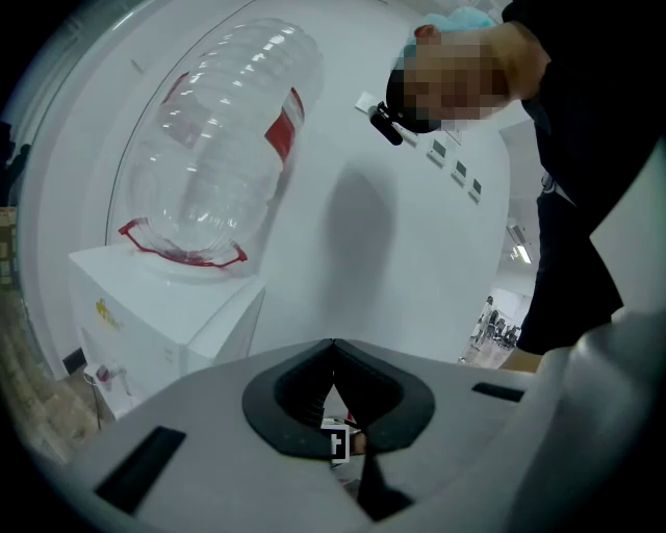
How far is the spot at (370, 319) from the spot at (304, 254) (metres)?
It's about 0.278 metres.
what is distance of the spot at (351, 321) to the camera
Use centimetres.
Roughly 44.6 centimetres from the viewpoint.
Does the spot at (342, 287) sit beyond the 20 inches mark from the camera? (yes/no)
No.
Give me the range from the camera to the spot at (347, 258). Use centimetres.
About 42.0 centimetres.
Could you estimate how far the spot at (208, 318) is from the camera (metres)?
The camera is 0.143 metres from the spot at (208, 318).
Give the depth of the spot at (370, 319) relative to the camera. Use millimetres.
About 460 millimetres from the camera.
